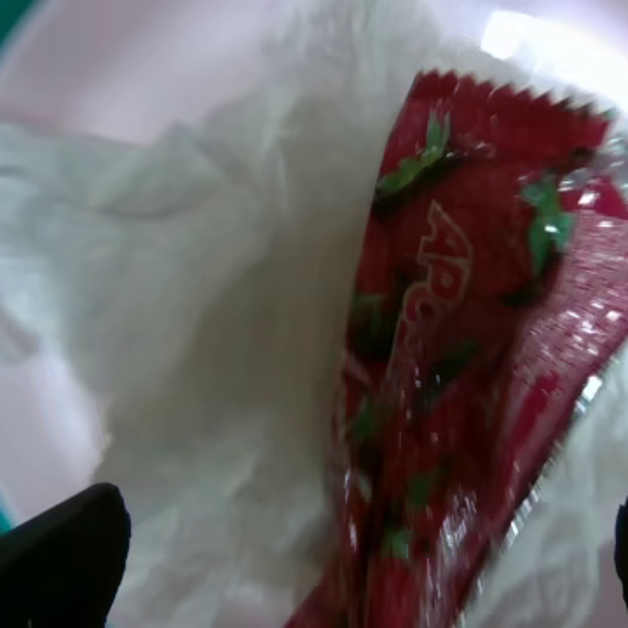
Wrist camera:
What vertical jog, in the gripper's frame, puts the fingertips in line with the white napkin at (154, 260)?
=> up by 2.7 cm
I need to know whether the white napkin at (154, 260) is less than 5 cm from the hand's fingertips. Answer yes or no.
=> no
